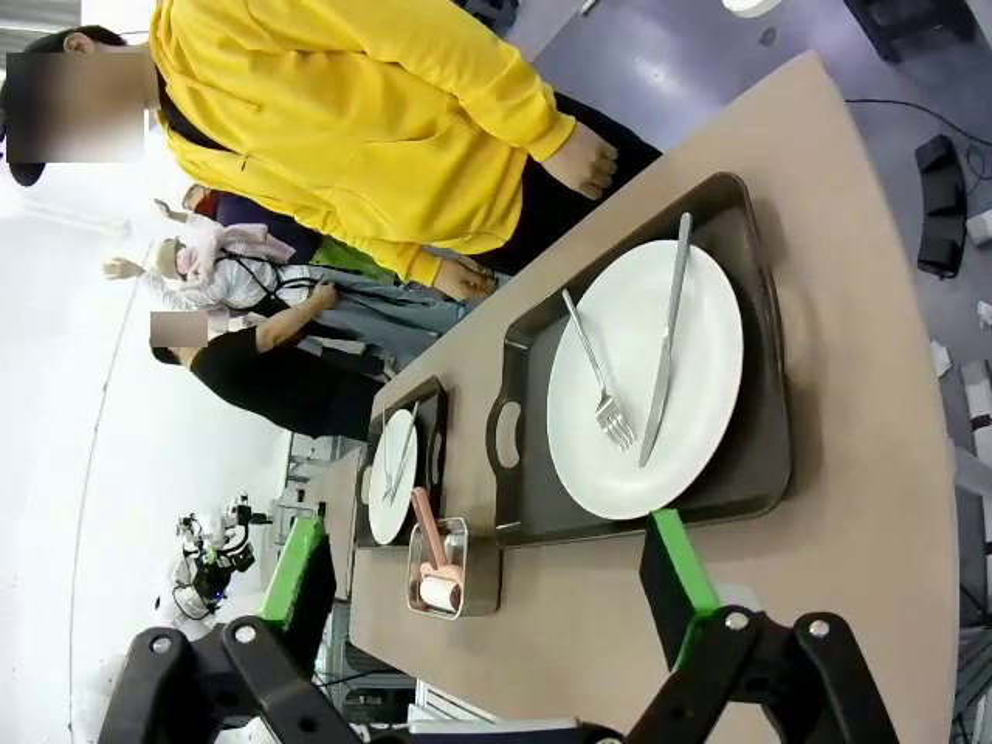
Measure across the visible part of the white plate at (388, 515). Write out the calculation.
Real size ~ 25.4 cm
Opposite edges: (383, 543), (402, 410)
Size in the image = sqrt((402 - 383)**2 + (543 - 410)**2) = 134 px
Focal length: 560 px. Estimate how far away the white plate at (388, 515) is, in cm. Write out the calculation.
Depth = focal length * real size / size in the image = 560 * 25.4 / 134 = 106.1 cm
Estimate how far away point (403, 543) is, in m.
0.934
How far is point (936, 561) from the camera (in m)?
0.242
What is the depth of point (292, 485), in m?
3.501
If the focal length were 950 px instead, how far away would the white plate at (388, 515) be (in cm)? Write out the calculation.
Depth = focal length * real size / size in the image = 950 * 25.4 / 134 = 180.1 cm
